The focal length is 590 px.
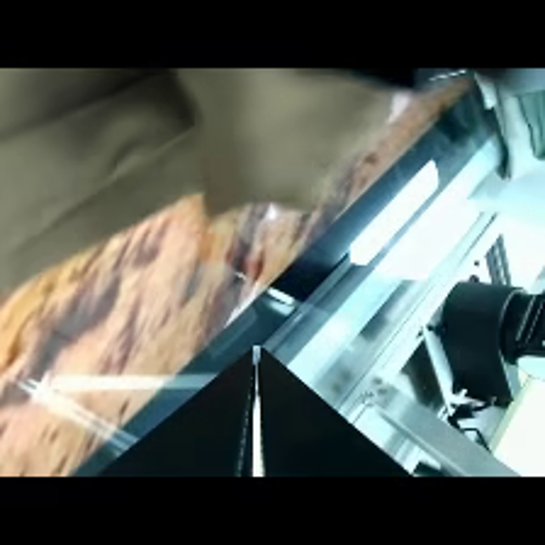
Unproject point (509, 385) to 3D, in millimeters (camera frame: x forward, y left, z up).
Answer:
(674, -295, -120)

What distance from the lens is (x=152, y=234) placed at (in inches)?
17.74

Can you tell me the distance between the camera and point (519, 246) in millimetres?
875

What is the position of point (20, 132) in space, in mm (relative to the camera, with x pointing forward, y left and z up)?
(370, 148, 95)

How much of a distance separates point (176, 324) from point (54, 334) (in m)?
0.105

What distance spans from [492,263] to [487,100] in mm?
216

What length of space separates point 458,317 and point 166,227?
15.38 inches

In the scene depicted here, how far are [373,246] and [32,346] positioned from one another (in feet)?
1.269

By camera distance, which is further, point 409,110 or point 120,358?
point 409,110

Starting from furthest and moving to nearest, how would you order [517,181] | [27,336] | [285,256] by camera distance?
1. [517,181]
2. [285,256]
3. [27,336]

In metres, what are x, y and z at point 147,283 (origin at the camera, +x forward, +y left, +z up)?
(0.454, 0.083, -0.001)

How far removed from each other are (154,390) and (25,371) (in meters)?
0.110

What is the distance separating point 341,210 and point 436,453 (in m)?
0.254

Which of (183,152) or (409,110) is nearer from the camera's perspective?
(183,152)

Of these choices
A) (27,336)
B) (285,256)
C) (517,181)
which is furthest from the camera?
(517,181)

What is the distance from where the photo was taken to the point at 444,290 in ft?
2.309

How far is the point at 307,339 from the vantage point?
0.568 metres

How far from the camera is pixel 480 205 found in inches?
31.37

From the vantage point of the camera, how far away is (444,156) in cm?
72.5

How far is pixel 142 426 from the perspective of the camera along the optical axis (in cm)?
46.8

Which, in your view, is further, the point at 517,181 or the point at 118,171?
the point at 517,181

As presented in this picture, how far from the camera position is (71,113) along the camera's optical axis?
390 mm

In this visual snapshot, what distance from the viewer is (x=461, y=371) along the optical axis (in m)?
0.715
